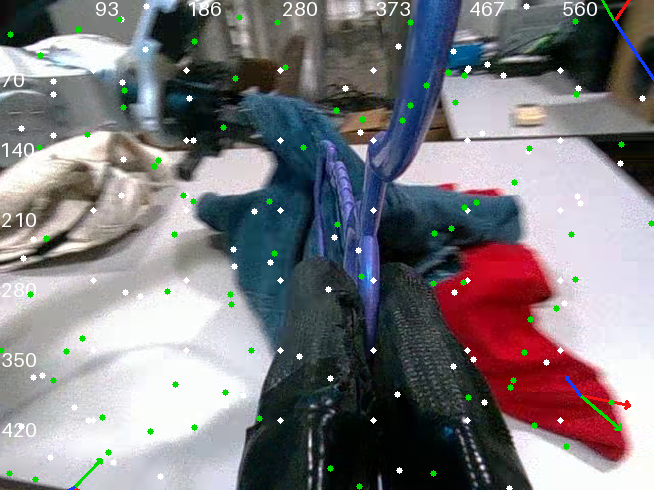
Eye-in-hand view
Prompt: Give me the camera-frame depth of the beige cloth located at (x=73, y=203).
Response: 0.552 m

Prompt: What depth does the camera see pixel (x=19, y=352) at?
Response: 0.387 m

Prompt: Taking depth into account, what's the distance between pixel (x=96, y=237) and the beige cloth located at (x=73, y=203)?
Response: 0.066 m

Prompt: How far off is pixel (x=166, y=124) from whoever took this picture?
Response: 0.305 m

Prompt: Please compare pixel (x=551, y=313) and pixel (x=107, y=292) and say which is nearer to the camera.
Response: Pixel (x=551, y=313)

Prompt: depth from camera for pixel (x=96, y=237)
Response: 0.533 m

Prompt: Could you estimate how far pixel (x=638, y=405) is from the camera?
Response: 0.277 m

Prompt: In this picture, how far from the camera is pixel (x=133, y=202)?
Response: 0.565 m

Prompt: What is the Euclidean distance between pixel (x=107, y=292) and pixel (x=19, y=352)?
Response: 0.098 m

